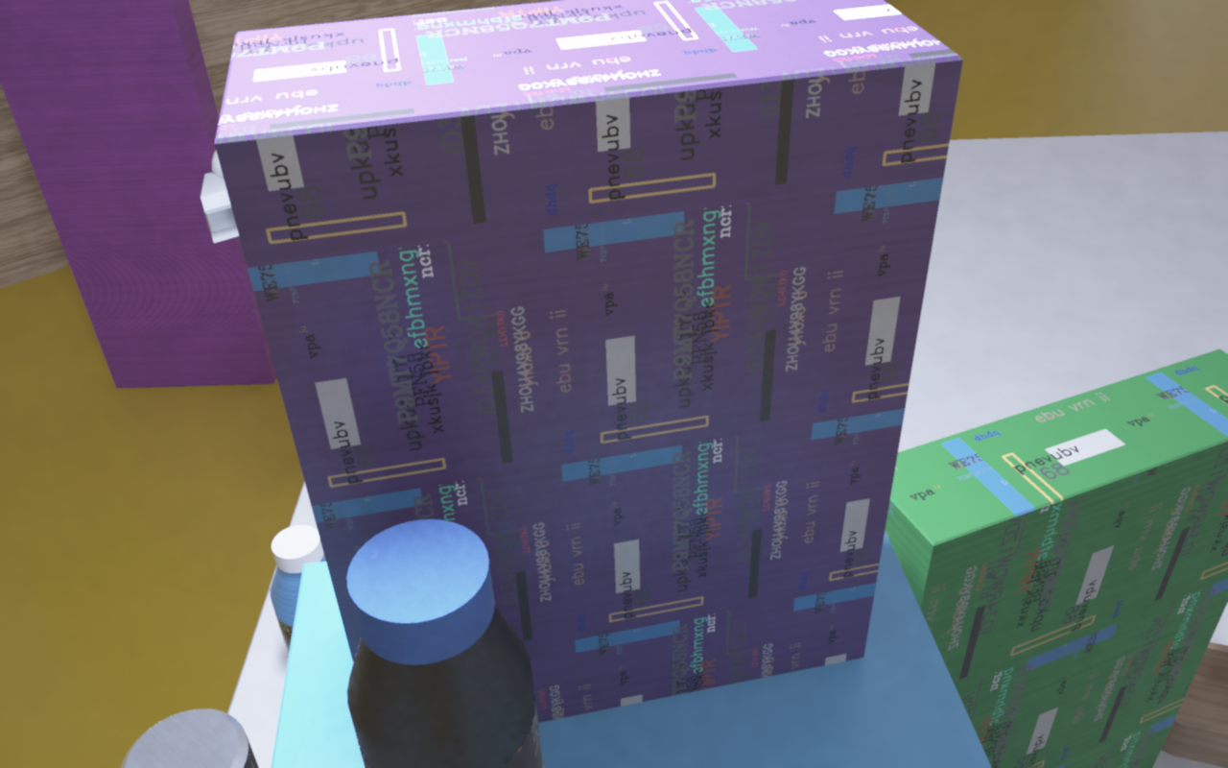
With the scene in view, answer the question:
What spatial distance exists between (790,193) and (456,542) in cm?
10.8

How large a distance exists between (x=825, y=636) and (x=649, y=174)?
17.7 cm

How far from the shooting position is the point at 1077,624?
0.532 m

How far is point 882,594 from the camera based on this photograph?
0.378 metres

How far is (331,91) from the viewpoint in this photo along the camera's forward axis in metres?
0.230

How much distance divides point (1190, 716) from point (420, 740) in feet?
2.152

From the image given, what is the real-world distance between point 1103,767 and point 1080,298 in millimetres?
613

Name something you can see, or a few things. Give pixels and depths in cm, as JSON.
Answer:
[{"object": "bottle", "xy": [436, 656], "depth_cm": 22.5}]

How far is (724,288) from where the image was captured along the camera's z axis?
10.15 inches

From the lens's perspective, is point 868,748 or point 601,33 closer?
point 601,33

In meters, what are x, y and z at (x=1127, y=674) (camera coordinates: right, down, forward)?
(0.278, 0.157, 0.586)

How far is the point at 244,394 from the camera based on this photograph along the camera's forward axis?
2052 mm

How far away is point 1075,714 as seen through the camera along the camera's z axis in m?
0.589

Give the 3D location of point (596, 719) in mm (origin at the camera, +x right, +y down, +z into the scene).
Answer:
(-6, 105, 340)

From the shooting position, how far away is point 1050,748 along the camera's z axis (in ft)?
1.966

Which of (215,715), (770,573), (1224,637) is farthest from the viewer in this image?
(1224,637)

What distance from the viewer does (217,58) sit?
2.459 metres

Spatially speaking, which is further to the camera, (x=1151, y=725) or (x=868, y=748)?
(x=1151, y=725)
